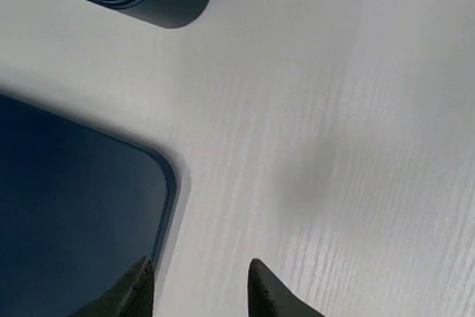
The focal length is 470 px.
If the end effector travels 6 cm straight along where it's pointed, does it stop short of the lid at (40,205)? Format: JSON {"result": true}
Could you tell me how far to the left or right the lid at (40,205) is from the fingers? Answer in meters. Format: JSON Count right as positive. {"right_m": -0.106}
